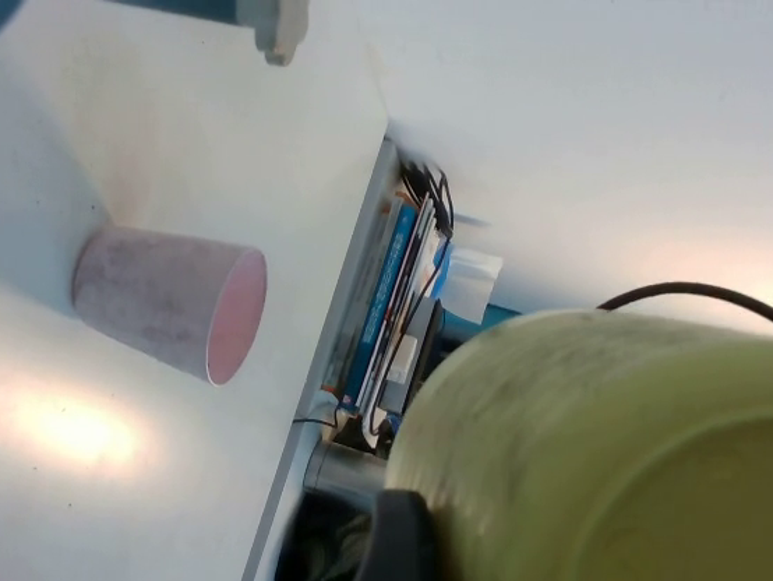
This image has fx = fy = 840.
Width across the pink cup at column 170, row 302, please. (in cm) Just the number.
6.7
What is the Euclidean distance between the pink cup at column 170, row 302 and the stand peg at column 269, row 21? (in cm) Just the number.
20.2
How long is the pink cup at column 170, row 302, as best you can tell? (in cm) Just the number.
10.8
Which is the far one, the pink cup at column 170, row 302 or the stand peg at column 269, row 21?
pink cup
